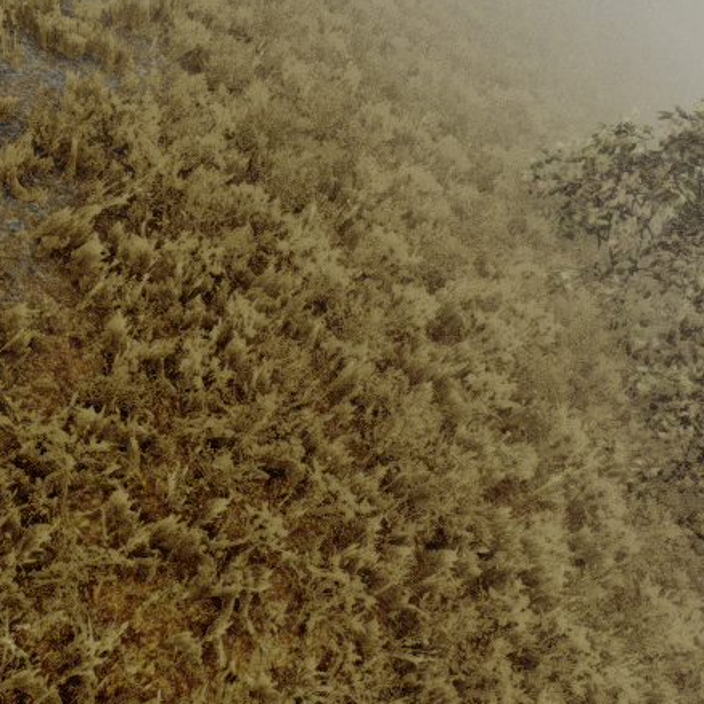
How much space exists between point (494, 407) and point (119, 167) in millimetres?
4186

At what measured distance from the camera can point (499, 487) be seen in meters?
5.03

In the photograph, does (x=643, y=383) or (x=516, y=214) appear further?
(x=516, y=214)

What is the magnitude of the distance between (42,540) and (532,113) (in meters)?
11.1

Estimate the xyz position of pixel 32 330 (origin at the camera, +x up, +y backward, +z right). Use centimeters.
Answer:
(14, -316, -205)

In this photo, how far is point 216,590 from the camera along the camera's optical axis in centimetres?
300

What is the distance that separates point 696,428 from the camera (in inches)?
229

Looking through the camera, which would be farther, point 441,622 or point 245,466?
point 441,622

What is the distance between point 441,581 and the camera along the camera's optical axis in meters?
3.75

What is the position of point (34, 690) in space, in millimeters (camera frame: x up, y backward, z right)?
(-1603, -2424, -1513)

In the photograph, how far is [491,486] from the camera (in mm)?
4885

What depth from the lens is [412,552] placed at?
3921 millimetres

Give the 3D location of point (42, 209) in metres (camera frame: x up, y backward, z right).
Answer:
(1.12, -3.82, -2.43)

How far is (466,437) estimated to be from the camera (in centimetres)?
490

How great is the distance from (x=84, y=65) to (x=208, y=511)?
4579mm

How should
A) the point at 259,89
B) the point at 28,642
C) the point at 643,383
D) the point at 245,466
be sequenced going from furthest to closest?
the point at 643,383 > the point at 259,89 > the point at 245,466 > the point at 28,642

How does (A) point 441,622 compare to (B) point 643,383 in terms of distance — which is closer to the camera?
(A) point 441,622

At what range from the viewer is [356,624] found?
3.20 metres

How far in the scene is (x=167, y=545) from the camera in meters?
3.15

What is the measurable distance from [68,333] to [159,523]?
1.57m

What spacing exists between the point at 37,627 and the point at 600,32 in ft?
96.8

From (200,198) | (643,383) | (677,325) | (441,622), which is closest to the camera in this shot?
(441,622)

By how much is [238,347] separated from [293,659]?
2.12 metres
